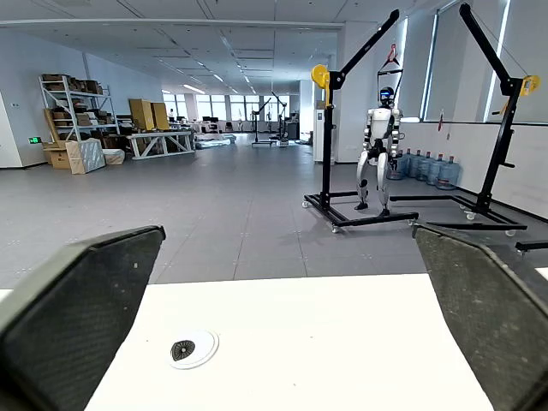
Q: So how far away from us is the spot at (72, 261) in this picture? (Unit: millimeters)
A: The camera is 61 millimeters from the spot at (72, 261).
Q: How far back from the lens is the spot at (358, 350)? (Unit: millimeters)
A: I'd estimate 302 millimeters.
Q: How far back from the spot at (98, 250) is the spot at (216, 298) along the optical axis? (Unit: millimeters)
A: Approximately 323 millimeters.
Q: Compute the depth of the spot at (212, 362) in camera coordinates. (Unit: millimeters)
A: Depth: 289 millimeters.
